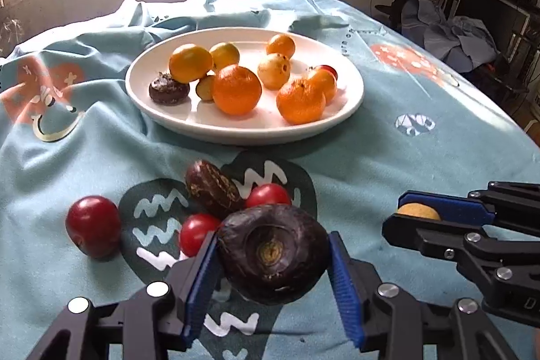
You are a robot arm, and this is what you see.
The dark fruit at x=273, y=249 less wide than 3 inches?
Yes.
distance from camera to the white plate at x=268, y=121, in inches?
10.0 inches.
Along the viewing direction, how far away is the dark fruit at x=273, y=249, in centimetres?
10.7 centimetres.
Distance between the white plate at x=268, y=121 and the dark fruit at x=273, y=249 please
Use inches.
6.5 inches.
